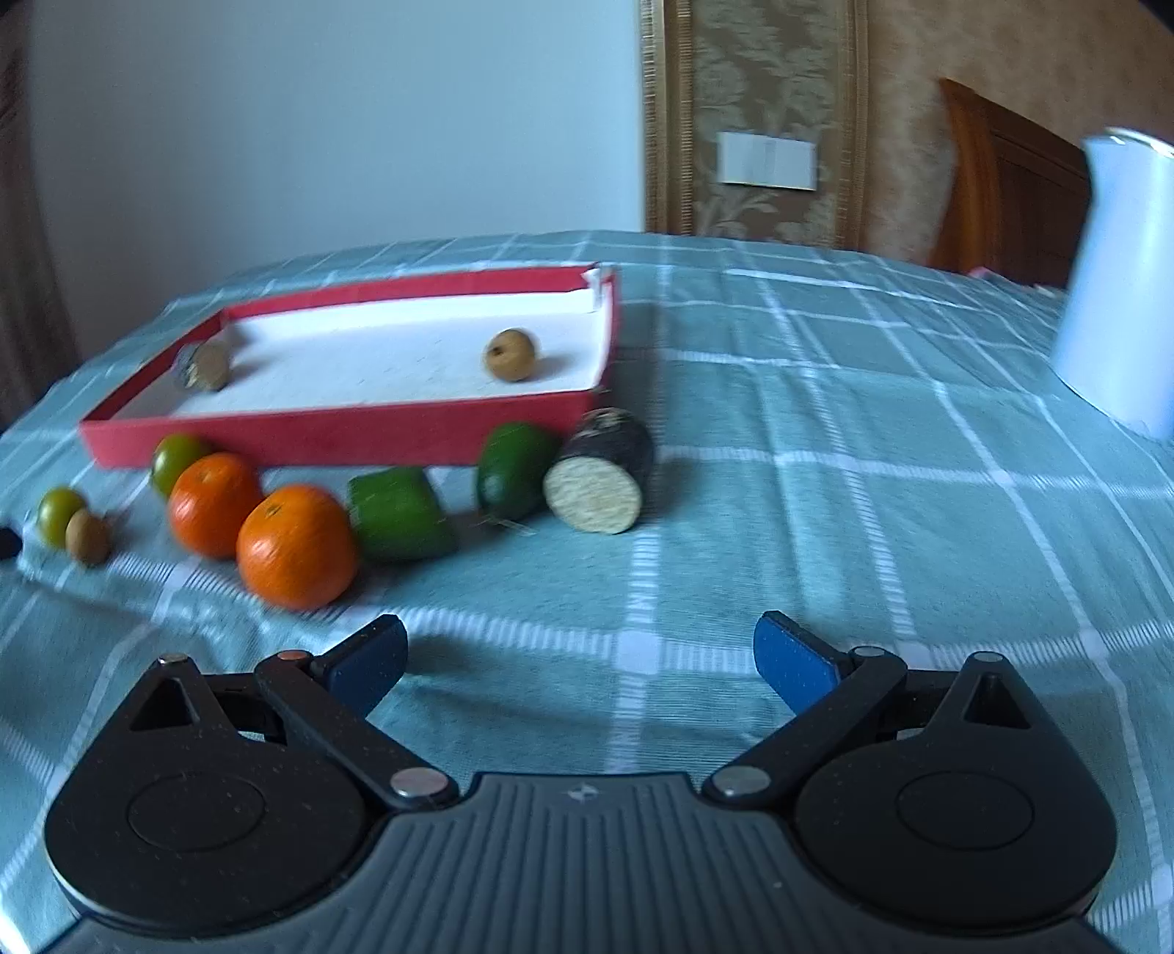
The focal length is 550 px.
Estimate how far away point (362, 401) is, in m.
0.289
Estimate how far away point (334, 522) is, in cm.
16.3
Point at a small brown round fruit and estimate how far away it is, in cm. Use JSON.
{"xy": [511, 356], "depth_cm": 28.3}
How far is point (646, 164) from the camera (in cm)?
74.7
